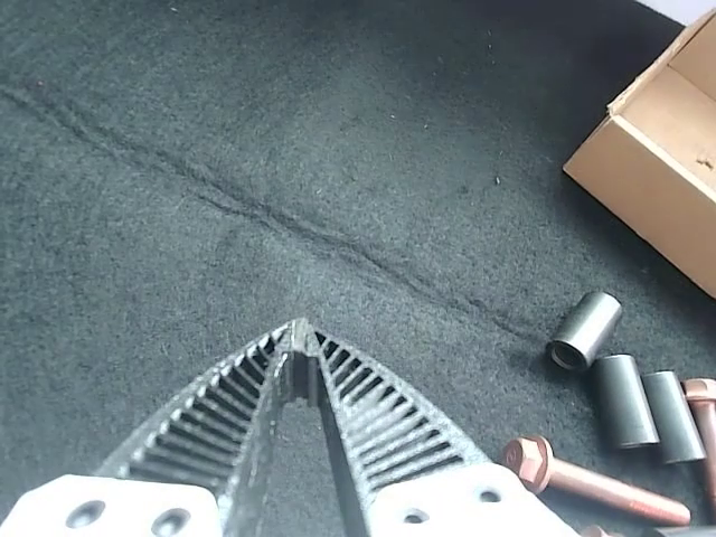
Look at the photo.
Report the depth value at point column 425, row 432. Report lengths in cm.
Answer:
Depth: 9.4 cm.
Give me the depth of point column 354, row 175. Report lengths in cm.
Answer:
Approximately 31.0 cm.
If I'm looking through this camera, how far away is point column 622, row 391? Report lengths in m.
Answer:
Looks like 0.253 m.
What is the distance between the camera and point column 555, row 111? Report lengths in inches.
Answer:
Somewhere near 15.0 in.
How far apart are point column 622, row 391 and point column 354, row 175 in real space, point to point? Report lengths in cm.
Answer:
18.7 cm
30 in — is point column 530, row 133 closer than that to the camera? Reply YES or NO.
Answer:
YES
